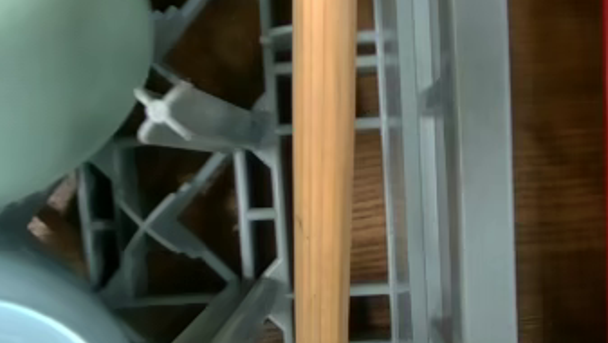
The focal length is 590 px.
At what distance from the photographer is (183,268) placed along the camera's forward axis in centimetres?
19.2

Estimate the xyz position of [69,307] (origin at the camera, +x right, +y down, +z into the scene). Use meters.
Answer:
(-0.052, 0.030, 0.129)

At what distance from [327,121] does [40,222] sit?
0.527ft

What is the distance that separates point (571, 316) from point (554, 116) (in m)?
0.068

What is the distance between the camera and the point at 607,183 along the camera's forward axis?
191 millimetres

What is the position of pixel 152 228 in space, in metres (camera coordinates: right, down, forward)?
(-0.043, 0.017, 0.168)

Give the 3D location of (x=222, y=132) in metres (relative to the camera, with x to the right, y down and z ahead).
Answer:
(-0.019, -0.009, 0.137)

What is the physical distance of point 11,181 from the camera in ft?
0.420

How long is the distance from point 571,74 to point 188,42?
0.125m

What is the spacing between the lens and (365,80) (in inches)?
7.52

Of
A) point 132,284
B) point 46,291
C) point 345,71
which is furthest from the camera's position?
point 132,284

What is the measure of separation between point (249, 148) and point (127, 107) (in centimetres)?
4.0

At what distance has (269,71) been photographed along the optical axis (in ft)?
0.609

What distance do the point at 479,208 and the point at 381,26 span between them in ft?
0.341

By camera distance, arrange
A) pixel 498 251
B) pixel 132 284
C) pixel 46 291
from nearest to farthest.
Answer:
pixel 498 251 < pixel 46 291 < pixel 132 284

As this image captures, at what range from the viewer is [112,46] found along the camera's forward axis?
13.3 cm

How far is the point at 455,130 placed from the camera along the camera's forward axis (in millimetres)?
99

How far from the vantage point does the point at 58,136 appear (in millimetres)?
130

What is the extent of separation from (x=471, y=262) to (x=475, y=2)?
1.69 inches

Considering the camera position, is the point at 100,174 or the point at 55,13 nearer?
the point at 55,13

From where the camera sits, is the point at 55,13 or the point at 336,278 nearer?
the point at 336,278

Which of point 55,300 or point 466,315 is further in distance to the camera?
point 55,300

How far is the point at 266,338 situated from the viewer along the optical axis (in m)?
0.197
